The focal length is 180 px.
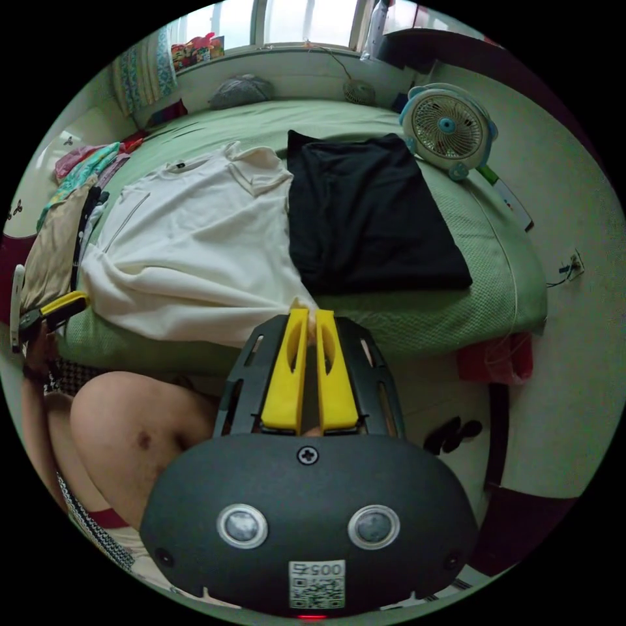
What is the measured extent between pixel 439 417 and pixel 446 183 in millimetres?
887

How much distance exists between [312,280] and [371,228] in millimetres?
118

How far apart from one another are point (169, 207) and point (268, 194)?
8.08 inches

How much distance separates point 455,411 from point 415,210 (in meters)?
0.89

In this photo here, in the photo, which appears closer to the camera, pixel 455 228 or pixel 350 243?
pixel 350 243

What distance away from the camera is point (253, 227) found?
0.773ft

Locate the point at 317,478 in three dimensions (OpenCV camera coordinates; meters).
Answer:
(0.001, 0.045, 0.039)

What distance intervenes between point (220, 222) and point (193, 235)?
4.6 centimetres

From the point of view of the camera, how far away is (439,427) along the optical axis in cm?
61.7

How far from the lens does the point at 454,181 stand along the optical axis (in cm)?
34.8

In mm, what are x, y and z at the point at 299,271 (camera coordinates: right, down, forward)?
(-19, -52, 207)

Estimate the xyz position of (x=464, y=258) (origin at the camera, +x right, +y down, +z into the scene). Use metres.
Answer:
(0.277, -0.108, 0.262)

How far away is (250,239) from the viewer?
0.765 ft

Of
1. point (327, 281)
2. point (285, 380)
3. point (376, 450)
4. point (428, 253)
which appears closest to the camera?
point (376, 450)

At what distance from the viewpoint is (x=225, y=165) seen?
27.2 centimetres

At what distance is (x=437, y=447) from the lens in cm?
58.4

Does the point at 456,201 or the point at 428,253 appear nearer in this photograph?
the point at 428,253

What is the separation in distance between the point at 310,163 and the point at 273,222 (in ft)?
0.49

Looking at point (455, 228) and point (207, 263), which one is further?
point (455, 228)

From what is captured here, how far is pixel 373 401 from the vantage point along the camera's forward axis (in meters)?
0.07

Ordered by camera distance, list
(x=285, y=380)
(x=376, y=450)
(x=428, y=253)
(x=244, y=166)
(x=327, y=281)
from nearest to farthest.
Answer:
(x=376, y=450), (x=285, y=380), (x=327, y=281), (x=428, y=253), (x=244, y=166)

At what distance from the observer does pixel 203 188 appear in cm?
25.8

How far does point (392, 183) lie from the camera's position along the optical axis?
0.867ft
